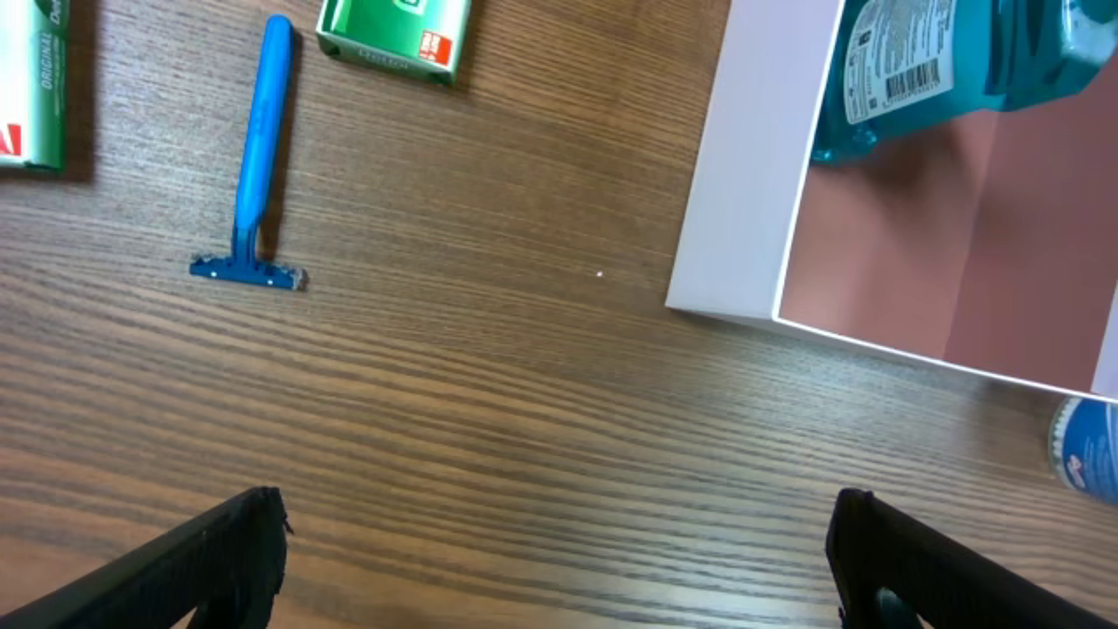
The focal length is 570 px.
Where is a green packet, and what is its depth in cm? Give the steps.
Position in the image: (402, 35)
Opposite edges: (320, 41), (463, 41)
Size in pixels = 463 - 320 = 143 px
Physical size ≈ 5.9 cm
Distance from the camera = focal length · physical size / size in pixels = 570 · 5.9 / 143 = 23.5 cm
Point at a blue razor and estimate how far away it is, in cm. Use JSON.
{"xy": [241, 269], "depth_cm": 23.9}
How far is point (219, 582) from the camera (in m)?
0.078
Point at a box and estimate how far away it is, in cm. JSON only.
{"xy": [930, 254], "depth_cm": 33.4}
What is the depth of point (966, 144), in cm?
33.6
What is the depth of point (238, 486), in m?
0.252
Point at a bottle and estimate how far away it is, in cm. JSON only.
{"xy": [937, 60], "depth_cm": 22.1}
